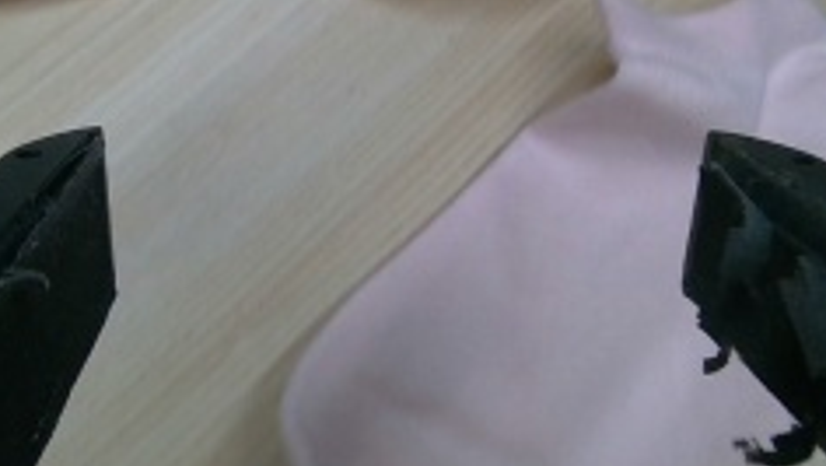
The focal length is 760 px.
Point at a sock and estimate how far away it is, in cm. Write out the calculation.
Position in the image: (509, 422)
Opposite edges: (469, 188), (764, 435)
Size in pixels = √((764 - 469)² + (435 - 188)²) = 385 px
True size ≈ 7.5 cm
Depth = focal length × true size / size in pixels = 760 × 7.5 / 385 = 14.8 cm
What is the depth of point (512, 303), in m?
0.154
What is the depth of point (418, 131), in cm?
17.3
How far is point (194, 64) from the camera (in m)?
0.178
